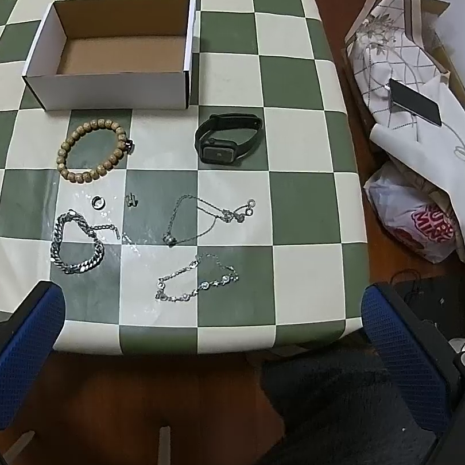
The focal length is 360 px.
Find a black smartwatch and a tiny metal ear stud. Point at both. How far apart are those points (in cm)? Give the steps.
Black smartwatch: at (229, 140), depth: about 35.3 cm
Tiny metal ear stud: at (131, 200), depth: about 36.0 cm
Gap across the image: about 11.7 cm
Depth gap = 36.0 - 35.3 = 0.7 cm
Distance = sqrt(gap across the image^2 + depth gap^2) = sqrt(11.7^2 + 0.7^2) = 11.7 cm
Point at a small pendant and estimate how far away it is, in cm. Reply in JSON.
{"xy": [228, 216], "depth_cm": 36.1}
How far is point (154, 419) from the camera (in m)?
0.650
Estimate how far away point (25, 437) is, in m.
0.560
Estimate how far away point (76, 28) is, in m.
0.411
